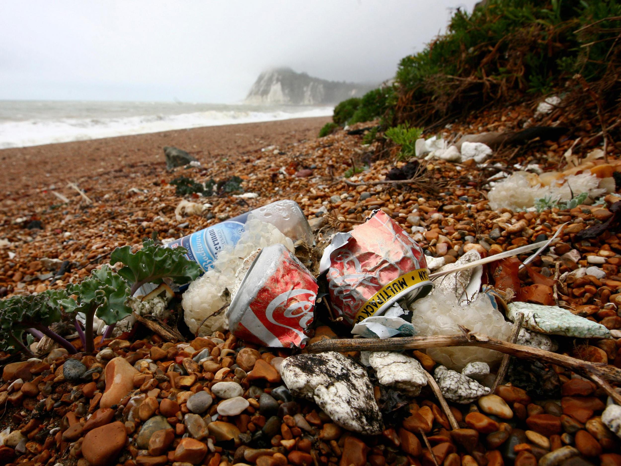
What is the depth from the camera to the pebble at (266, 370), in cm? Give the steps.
Opposite edges: (247, 374), (281, 378)
Physical size parallel to the image plane ≈ 2.4 cm
Size in the image = √((281 - 247)² + (378 - 374)²) = 34 px
Focal length ≈ 420 px
Depth = focal length × physical size / size in the image = 420 × 2.4 / 34 = 29.6 cm
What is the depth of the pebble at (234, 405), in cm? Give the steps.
Opposite edges: (217, 411), (248, 402)
Physical size parallel to the image plane ≈ 2.1 cm
Size in the image = √((248 - 217)² + (411 - 402)²) = 32 px
Depth = focal length × physical size / size in the image = 420 × 2.1 / 32 = 27.6 cm
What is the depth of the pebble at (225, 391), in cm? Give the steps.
Opposite edges: (211, 390), (243, 390)
Physical size parallel to the image plane ≈ 2.1 cm
Size in the image = 243 - 211 = 32 px
Depth = focal length × physical size / size in the image = 420 × 2.1 / 32 = 27.6 cm
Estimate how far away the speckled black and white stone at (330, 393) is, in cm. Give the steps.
Opposite edges: (281, 362), (382, 429)
Physical size parallel to the image plane ≈ 7.8 cm
Size in the image = √((382 - 281)² + (429 - 362)²) = 121 px
Depth = focal length × physical size / size in the image = 420 × 7.8 / 121 = 27.1 cm
